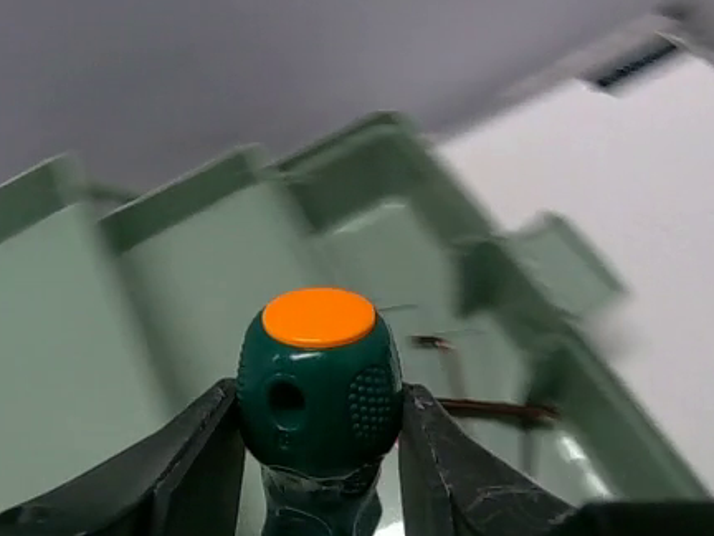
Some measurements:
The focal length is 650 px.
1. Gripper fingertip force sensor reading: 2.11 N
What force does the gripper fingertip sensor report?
The gripper fingertip sensor reports a force of 2.11 N.
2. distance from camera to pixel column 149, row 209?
roughly 50.5 cm
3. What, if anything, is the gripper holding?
A dark green tool handle with an orange end
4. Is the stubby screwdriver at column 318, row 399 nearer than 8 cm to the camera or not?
no
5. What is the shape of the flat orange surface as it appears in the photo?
A rounded oval
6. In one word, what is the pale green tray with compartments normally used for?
Storage
